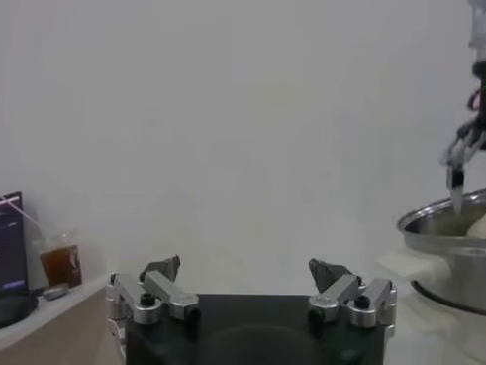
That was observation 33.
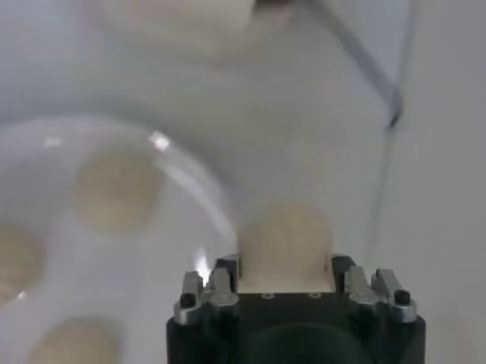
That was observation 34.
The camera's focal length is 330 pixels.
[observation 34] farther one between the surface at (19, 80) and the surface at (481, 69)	surface at (481, 69)
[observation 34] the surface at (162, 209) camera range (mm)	377
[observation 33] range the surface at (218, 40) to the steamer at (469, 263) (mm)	649
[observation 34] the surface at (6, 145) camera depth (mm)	321
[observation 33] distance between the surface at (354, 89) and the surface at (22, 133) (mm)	811
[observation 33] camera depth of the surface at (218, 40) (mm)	743
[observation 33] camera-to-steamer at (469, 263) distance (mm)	307
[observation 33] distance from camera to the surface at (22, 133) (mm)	804
